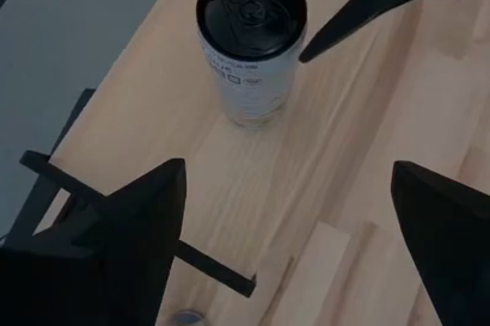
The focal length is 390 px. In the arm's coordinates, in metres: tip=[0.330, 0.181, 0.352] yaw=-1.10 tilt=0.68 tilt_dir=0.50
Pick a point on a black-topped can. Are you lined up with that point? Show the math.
Black-topped can: pixel (252, 4)
Where the gripper would land if lowered vertically: (280, 230)
Error right in the image ≈ -0.017 m
Error up in the image ≈ 0.097 m
Image right, in the arm's axes = (cos(yaw), sin(yaw)) = (cos(-1.10), sin(-1.10)) = (0.454, -0.891)
Image up, in the arm's axes = (-sin(yaw), cos(yaw)) = (0.891, 0.454)
Move = error right × image right + error up × image up = -0.017 × (0.454, -0.891) + 0.097 × (0.891, 0.454) = (0.079, 0.059) m
Goal = tip + move = (0.330, 0.181) + (0.079, 0.059) = (0.409, 0.240) m
Length of the move = √(0.079² + 0.059²) = 0.099 m
Lined up (within 0.02 m)? 0.099 ≥ 0.02, so no
